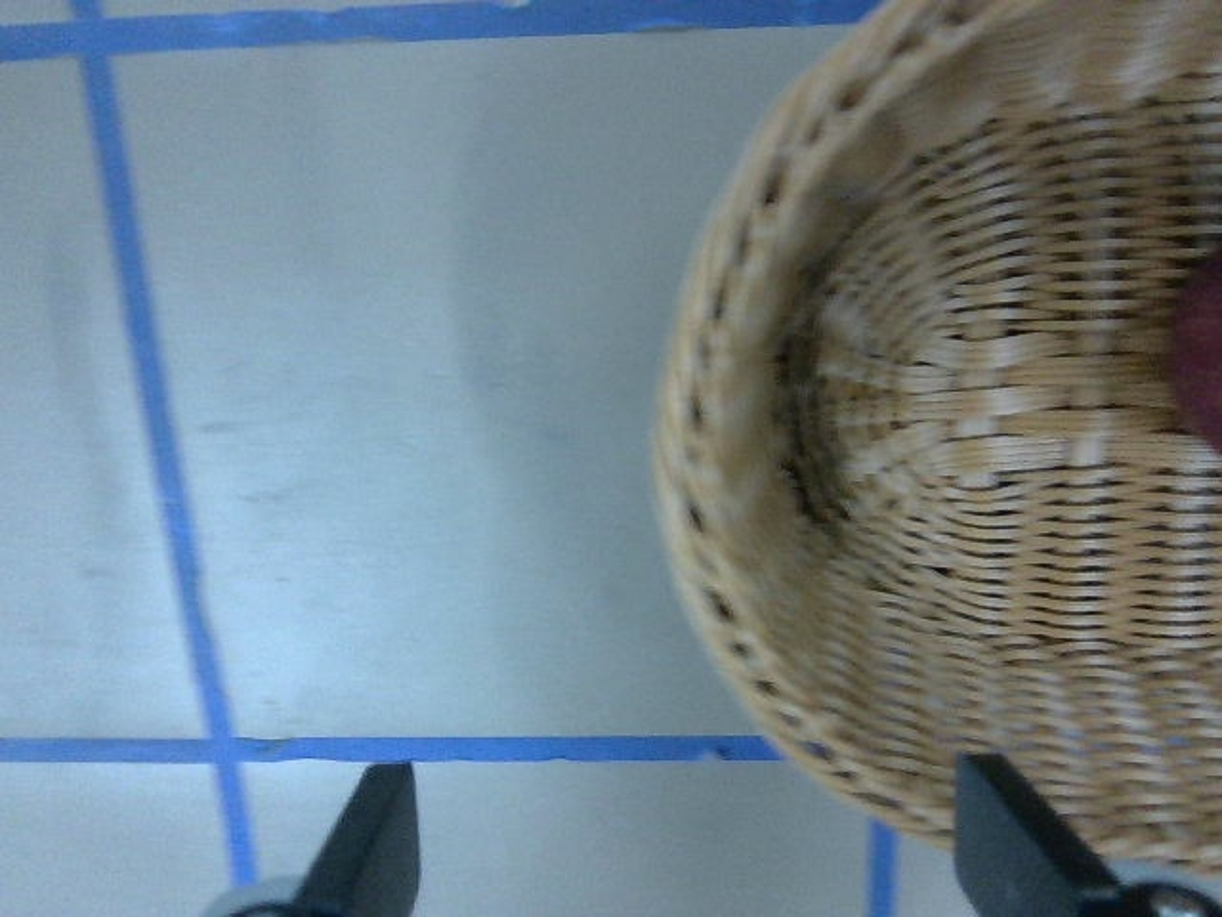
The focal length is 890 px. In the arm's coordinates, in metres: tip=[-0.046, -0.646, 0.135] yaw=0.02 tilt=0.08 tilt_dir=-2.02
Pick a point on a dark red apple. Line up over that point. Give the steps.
Dark red apple: at (1194, 306)
Spot straight below the gripper: (666, 558)
Offset right in the picture ≈ 0.146 m
Offset up in the picture ≈ 0.079 m
Picture right, in the arm's axes = (cos(yaw), sin(yaw)) = (cos(0.02), sin(0.02)) = (1.000, 0.020)
Picture up, in the arm's axes = (-sin(yaw), cos(yaw)) = (-0.020, 1.000)
Move = offset right × picture right + offset up × picture up = 0.146 × (1.000, 0.020) + 0.079 × (-0.020, 1.000) = (0.144, 0.082) m
New position = tip + move = (-0.046, -0.646) + (0.144, 0.082) = (0.098, -0.564) m
Distance to move = √(0.144² + 0.082²) = 0.166 m
Lined up already (within 0.02 m)? 0.166 ≥ 0.02, so no
